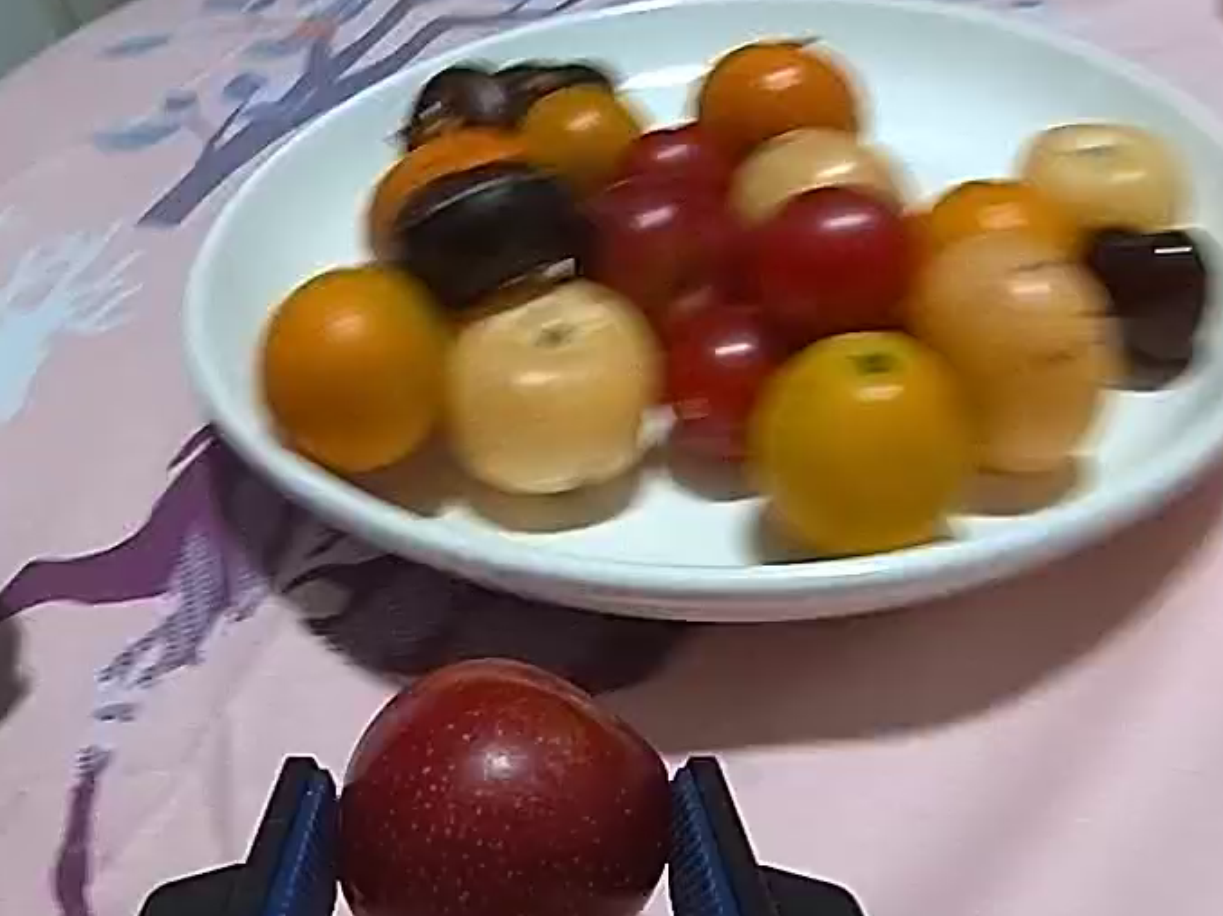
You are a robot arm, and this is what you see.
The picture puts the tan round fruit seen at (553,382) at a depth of 19cm.
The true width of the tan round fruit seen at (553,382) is 4cm.
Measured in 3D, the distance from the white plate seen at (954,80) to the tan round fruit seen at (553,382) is 19cm.
